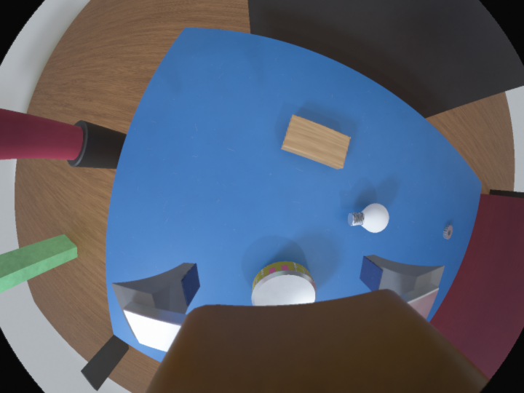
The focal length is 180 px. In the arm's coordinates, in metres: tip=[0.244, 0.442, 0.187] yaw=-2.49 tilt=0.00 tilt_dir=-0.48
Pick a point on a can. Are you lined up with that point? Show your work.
Can: pixel (283, 285)
Spot straight below the gripper: (271, 221)
Offset right in the picture ≈ 0.012 m
Offset up in the picture ≈ -0.073 m
Picture right, in the arm's axes = (cos(yaw), sin(yaw)) = (cos(-2.49), sin(-2.49)) = (-0.795, -0.606)
Picture up, in the arm's axes = (-sin(yaw), cos(yaw)) = (0.606, -0.795)
Move = offset right × picture right + offset up × picture up = 0.012 × (-0.795, -0.606) + (-0.073) × (0.606, -0.795) = (-0.054, 0.051) m
New position = tip + move = (0.244, 0.442) + (-0.054, 0.051) = (0.190, 0.493) m
Length of the move = √((-0.054)² + 0.051²) = 0.074 m
Lined up (within 0.02 m)? 0.074 ≥ 0.02, so no
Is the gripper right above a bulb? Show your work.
Bulb: pixel (370, 217)
Spot straight below the gripper: (271, 221)
Offset right in the picture ≈ 0.122 m
Offset up in the picture ≈ 0.005 m
Picture right, in the arm's axes = (cos(yaw), sin(yaw)) = (cos(-2.49), sin(-2.49)) = (-0.795, -0.606)
Picture up, in the arm's axes = (-sin(yaw), cos(yaw)) = (0.606, -0.795)
Move = offset right × picture right + offset up × picture up = 0.122 × (-0.795, -0.606) + 0.005 × (0.606, -0.795) = (-0.094, -0.078) m
New position = tip + move = (0.244, 0.442) + (-0.094, -0.078) = (0.150, 0.364) m
Length of the move = √((-0.094)² + (-0.078)²) = 0.122 m
Lined up (within 0.02 m)? 0.122 ≥ 0.02, so no
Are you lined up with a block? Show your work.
Block: pixel (316, 142)
Spot straight below the gripper: (271, 221)
Offset right in the picture ≈ 0.053 m
Offset up in the picture ≈ 0.096 m
Picture right, in the arm's axes = (cos(yaw), sin(yaw)) = (cos(-2.49), sin(-2.49)) = (-0.795, -0.606)
Picture up, in the arm's axes = (-sin(yaw), cos(yaw)) = (0.606, -0.795)
Move = offset right × picture right + offset up × picture up = 0.053 × (-0.795, -0.606) + 0.096 × (0.606, -0.795) = (0.016, -0.108) m
New position = tip + move = (0.244, 0.442) + (0.016, -0.108) = (0.260, 0.334) m
Length of the move = √(0.016² + (-0.108)²) = 0.109 m
Lined up (within 0.02 m)? 0.109 ≥ 0.02, so no
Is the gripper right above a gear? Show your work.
Gear: pixel (447, 231)
Spot straight below the gripper: (271, 221)
Offset right in the picture ≈ 0.354 m
Offset up in the picture ≈ -0.046 m
Picture right, in the arm's axes = (cos(yaw), sin(yaw)) = (cos(-2.49), sin(-2.49)) = (-0.795, -0.606)
Picture up, in the arm's axes = (-sin(yaw), cos(yaw)) = (0.606, -0.795)
Move = offset right × picture right + offset up × picture up = 0.354 × (-0.795, -0.606) + (-0.046) × (0.606, -0.795) = (-0.309, -0.178) m
New position = tip + move = (0.244, 0.442) + (-0.309, -0.178) = (-0.065, 0.264) m
Length of the move = √((-0.309)² + (-0.178)²) = 0.357 m
Lined up (within 0.02 m)? 0.357 ≥ 0.02, so no
